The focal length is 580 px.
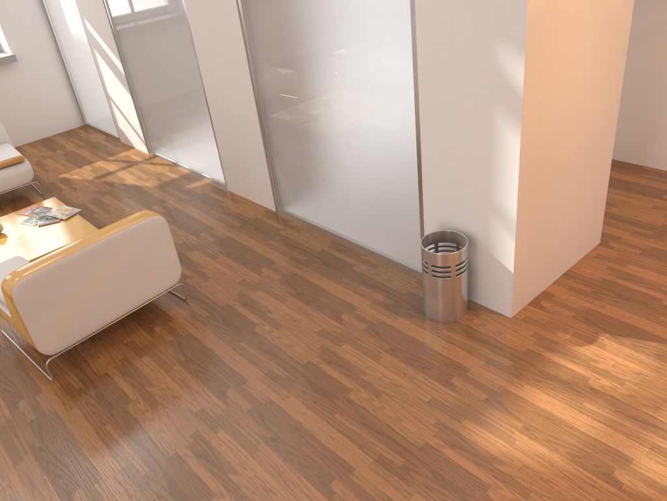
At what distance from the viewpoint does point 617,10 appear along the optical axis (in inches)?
113

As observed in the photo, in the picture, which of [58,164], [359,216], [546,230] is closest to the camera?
[546,230]

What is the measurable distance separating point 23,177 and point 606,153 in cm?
483

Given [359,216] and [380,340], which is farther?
[359,216]

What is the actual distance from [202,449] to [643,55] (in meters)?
4.00

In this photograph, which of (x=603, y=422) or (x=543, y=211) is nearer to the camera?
(x=603, y=422)

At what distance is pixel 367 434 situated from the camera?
2603mm

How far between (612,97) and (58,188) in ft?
15.9

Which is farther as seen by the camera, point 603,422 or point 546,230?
point 546,230

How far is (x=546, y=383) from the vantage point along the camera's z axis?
8.99 ft

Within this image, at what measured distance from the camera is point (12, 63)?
660 centimetres

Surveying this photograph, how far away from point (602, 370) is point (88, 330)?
8.80 ft

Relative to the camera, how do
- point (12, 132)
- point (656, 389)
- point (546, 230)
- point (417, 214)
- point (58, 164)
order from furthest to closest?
point (12, 132) > point (58, 164) > point (417, 214) > point (546, 230) > point (656, 389)

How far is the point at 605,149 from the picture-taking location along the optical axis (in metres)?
3.30

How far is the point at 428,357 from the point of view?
2986 millimetres

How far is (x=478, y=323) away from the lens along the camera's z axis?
3164 millimetres

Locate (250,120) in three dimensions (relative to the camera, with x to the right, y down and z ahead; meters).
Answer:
(-0.62, -0.97, 4.31)

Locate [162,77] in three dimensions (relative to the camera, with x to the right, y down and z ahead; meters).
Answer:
(-1.53, -1.54, 5.15)

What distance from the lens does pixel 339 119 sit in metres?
3.57

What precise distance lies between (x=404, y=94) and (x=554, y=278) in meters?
1.39

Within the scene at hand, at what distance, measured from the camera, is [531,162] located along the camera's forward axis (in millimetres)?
2780

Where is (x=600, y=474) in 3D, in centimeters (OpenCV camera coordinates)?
(106, 89, 230)

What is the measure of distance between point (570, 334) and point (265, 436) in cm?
164
